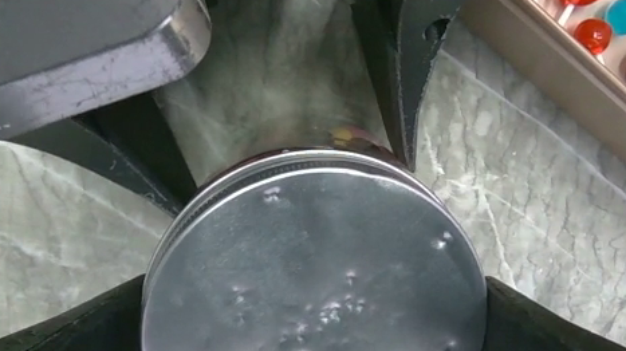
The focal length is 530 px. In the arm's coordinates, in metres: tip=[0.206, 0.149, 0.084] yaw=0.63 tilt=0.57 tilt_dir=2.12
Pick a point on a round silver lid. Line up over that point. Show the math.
Round silver lid: at (315, 292)
Going straight down, the gripper lands at: (314, 289)
Gap right in the picture ≈ 0.000 m
Gap up in the picture ≈ 0.012 m
Picture right, in the arm's axes = (cos(yaw), sin(yaw)) = (cos(0.63), sin(0.63)) = (0.808, 0.589)
Picture up, in the arm's axes = (-sin(yaw), cos(yaw)) = (-0.589, 0.808)
Move = gap right × picture right + gap up × picture up = 0.000 × (0.808, 0.589) + 0.012 × (-0.589, 0.808) = (-0.007, 0.010) m
Target = tip + move = (0.206, 0.149) + (-0.007, 0.010) = (0.199, 0.159) m
Length of the move = √((-0.007)² + 0.010²) = 0.012 m
Lined up to begin with (within 0.02 m)? 0.012 < 0.02, so yes
